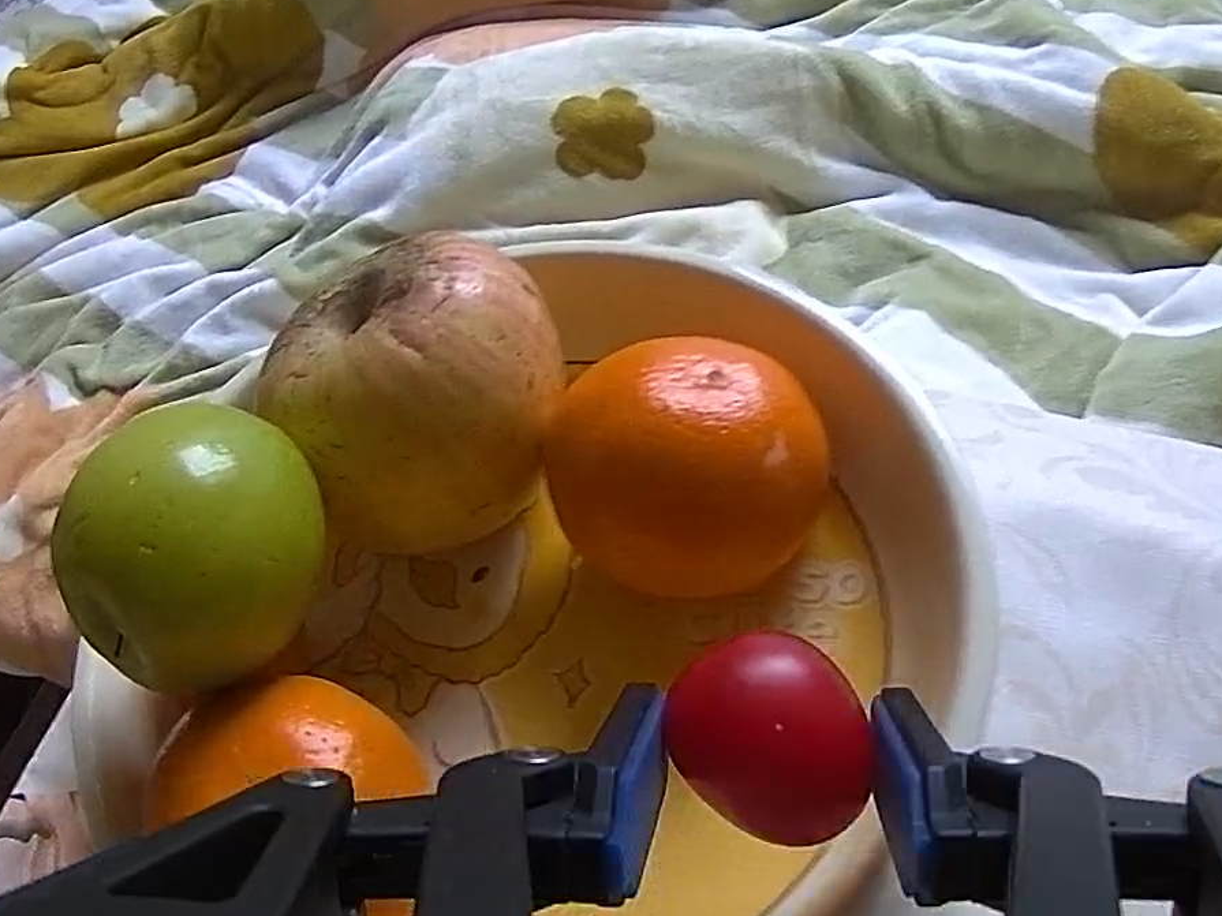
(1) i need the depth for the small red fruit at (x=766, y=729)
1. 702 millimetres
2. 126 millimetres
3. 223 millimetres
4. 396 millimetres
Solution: 2. 126 millimetres
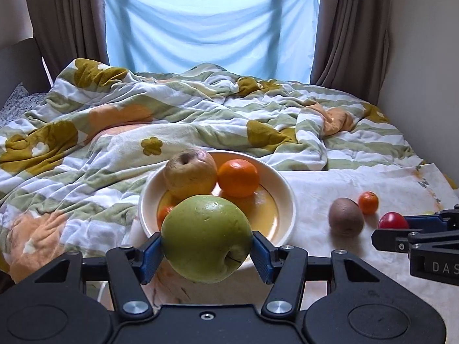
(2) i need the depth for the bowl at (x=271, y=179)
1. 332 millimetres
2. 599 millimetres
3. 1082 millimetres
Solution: 1. 332 millimetres
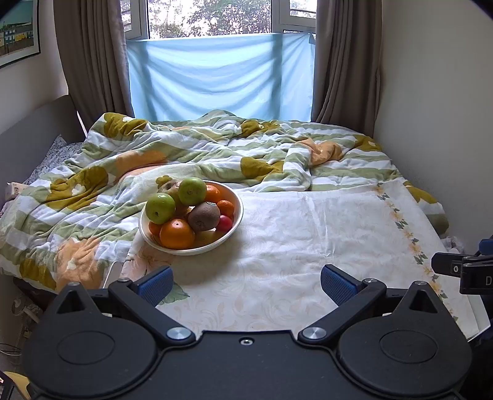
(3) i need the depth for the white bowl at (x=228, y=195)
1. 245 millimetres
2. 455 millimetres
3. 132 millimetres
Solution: 2. 455 millimetres
